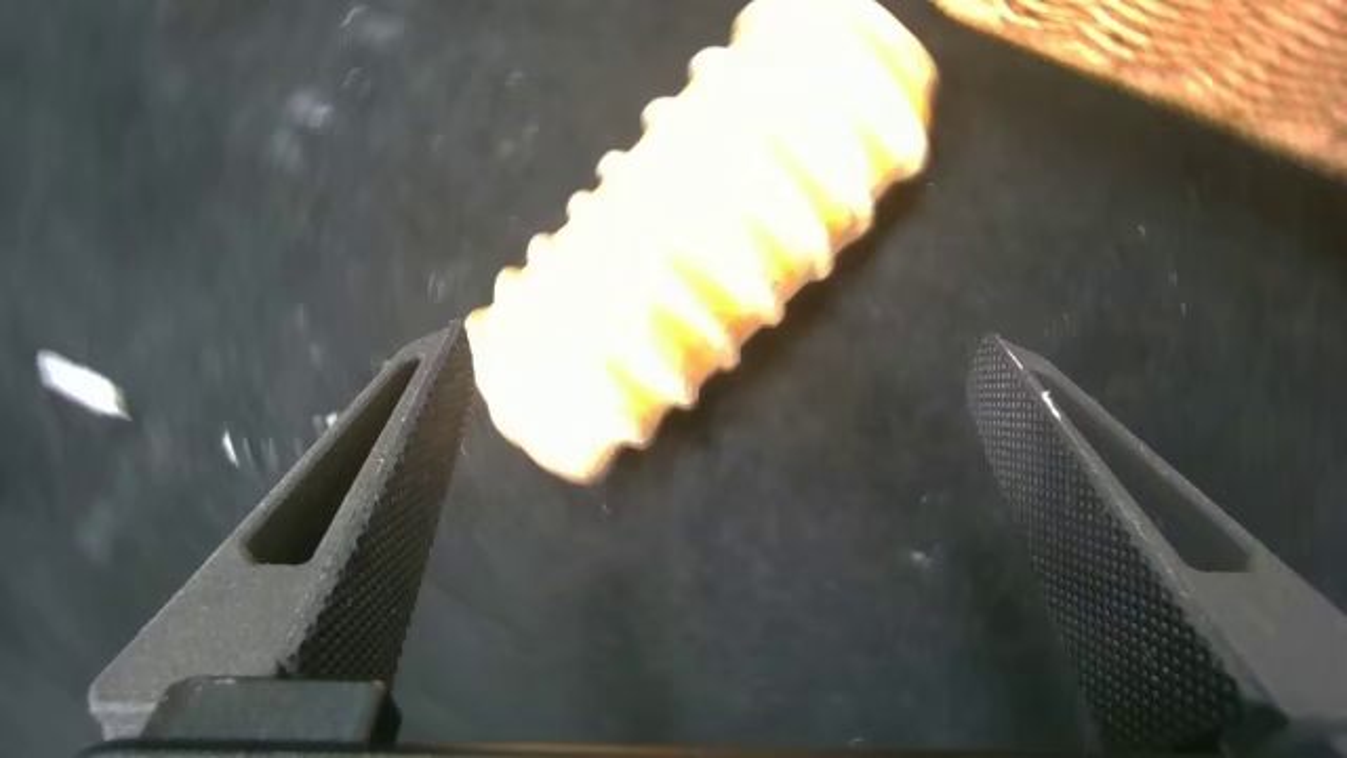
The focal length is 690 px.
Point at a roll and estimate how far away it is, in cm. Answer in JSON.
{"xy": [706, 232], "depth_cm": 16.7}
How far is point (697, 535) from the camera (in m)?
0.194
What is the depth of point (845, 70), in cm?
16.6
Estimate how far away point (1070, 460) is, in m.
0.096
